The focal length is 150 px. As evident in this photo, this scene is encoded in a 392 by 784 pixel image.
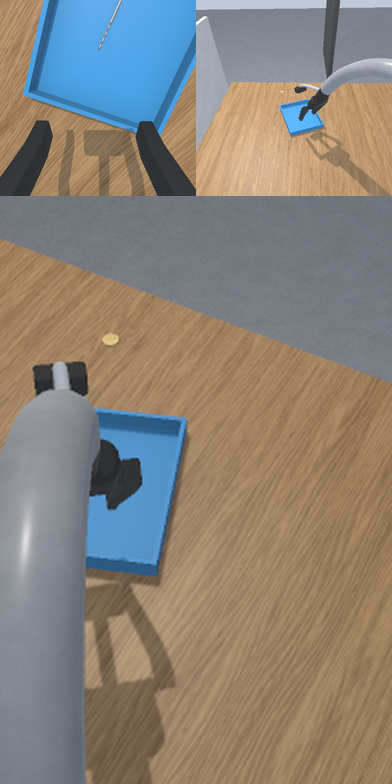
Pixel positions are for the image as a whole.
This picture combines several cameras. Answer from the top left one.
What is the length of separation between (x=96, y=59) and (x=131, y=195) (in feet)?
0.702

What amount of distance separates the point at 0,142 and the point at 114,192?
0.190 meters

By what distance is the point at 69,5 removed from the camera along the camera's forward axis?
0.570 feet

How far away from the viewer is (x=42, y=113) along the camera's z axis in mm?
210

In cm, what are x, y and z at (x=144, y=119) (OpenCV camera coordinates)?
(6.2, 2.9, 20.5)

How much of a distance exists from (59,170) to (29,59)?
16.7 cm

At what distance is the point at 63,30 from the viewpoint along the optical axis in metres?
0.181

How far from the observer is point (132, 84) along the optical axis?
194mm

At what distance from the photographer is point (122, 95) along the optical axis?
198 millimetres

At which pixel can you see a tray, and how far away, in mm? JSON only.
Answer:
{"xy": [124, 61], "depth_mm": 187}

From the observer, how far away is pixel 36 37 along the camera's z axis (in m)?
0.164

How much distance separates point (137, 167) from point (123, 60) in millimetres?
157

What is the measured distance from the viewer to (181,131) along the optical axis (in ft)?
0.693

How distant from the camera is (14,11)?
0.588ft

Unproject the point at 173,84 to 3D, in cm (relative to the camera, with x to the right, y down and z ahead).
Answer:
(9.1, -1.7, 18.7)
